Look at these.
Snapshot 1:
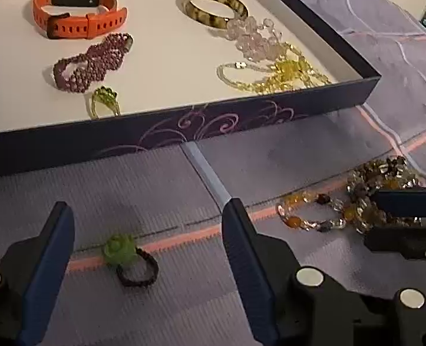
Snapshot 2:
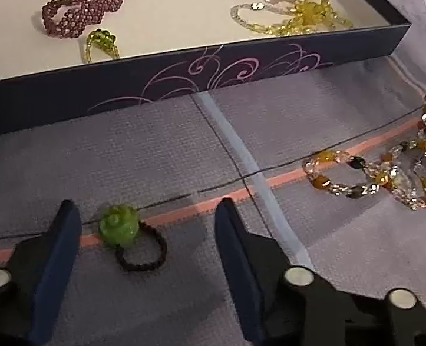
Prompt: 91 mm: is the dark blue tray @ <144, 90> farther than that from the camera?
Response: Yes.

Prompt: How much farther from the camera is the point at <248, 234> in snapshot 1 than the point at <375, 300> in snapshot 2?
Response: 23 mm.

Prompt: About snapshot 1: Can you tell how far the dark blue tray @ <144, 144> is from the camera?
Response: 185 mm.

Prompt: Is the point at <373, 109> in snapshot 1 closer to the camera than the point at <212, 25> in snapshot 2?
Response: No.

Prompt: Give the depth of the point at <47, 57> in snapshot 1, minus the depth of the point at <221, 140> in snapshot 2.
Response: 49 mm.

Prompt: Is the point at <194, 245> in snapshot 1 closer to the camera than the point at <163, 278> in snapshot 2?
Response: No.

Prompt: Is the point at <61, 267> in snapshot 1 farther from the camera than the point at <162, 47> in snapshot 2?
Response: No.

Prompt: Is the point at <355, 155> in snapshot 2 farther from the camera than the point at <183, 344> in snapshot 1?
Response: Yes.

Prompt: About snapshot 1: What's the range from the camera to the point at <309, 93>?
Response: 224 mm.

